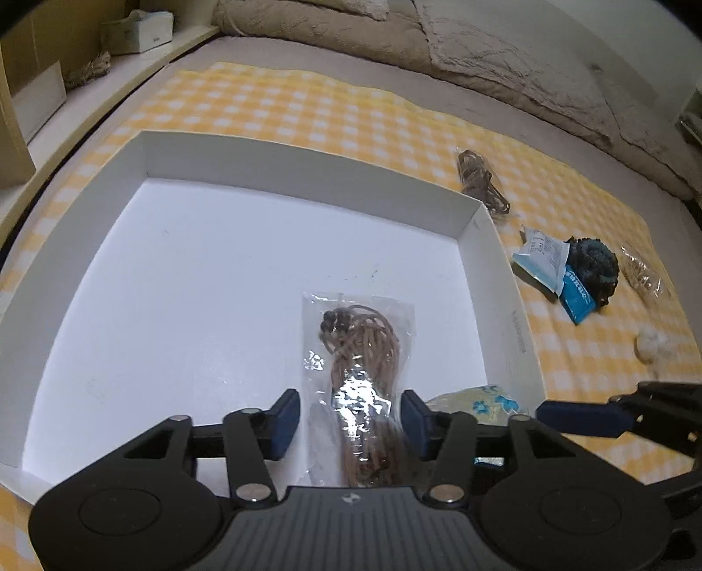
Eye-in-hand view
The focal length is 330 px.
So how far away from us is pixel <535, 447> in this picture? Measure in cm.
7.7 centimetres
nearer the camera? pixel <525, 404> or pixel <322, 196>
pixel <525, 404>
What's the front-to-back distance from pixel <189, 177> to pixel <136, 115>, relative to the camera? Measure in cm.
3.8 centimetres
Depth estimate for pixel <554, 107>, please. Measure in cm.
64.9 centimetres
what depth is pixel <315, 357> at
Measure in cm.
17.8 centimetres
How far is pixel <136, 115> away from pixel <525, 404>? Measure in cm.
49.2 centimetres
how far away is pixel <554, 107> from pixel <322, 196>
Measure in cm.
87.2 centimetres
